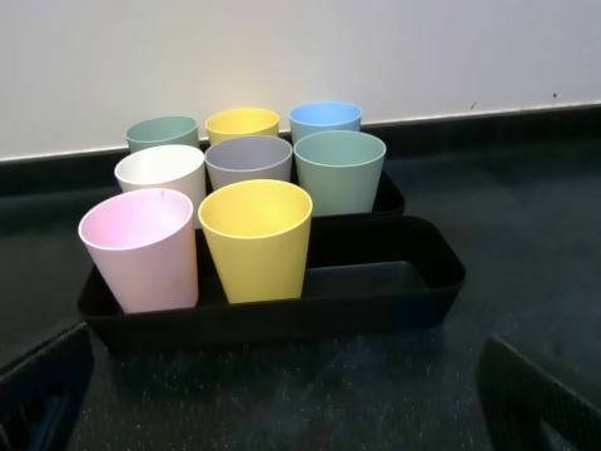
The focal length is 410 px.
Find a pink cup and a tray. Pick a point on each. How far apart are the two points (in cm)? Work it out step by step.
Pink cup: pixel (142, 248), depth ≈ 24.8 cm
Tray: pixel (373, 295), depth ≈ 25.8 cm
Difference in the image plane ≈ 14.7 cm
Depth difference = 25.8 - 24.8 = 1.0 cm
Total distance = √(difference in the image plane² + depth difference²) = √(14.7² + 1.0²) = 14.7 cm
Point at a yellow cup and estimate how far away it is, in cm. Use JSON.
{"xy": [256, 238], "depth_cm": 24.2}
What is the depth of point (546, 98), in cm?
48.8
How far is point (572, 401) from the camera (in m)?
0.069
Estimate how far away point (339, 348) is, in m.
0.274
